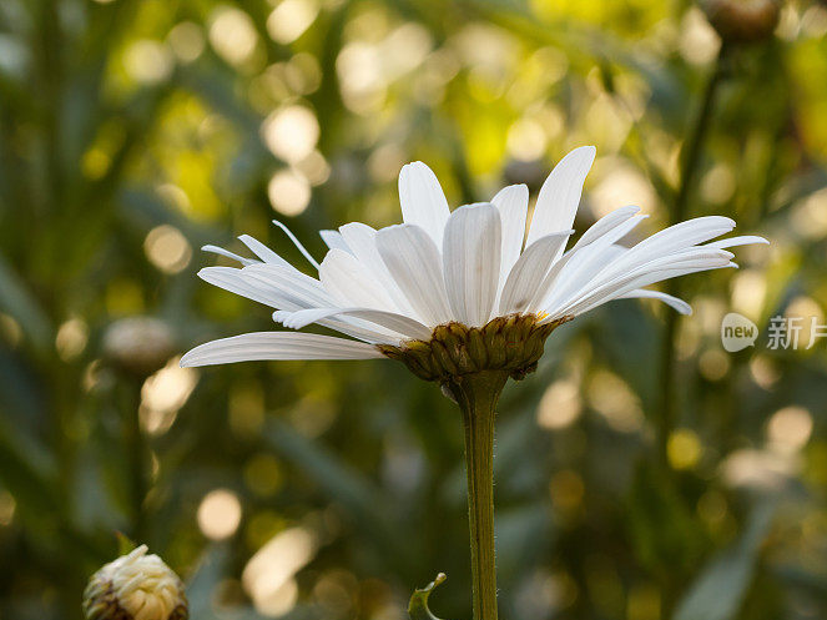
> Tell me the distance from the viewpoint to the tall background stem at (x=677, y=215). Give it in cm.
Approximately 29 centimetres
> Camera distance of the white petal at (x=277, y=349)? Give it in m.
Approximately 0.19 metres
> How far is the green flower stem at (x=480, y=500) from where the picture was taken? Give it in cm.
Approximately 19 centimetres
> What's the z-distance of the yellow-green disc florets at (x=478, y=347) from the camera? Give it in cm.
Approximately 19 centimetres
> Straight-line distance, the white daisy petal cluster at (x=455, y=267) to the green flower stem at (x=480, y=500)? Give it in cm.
Approximately 3 centimetres
